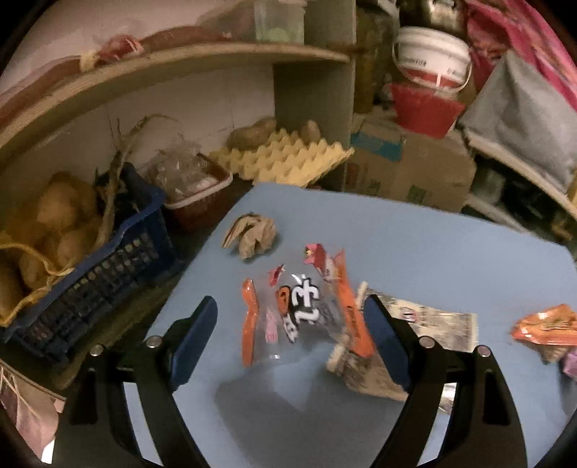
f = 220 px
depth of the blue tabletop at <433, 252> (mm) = 214
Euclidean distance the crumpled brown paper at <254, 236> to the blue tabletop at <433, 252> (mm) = 198
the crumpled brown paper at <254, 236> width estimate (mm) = 45
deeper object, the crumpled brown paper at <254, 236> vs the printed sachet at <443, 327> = crumpled brown paper
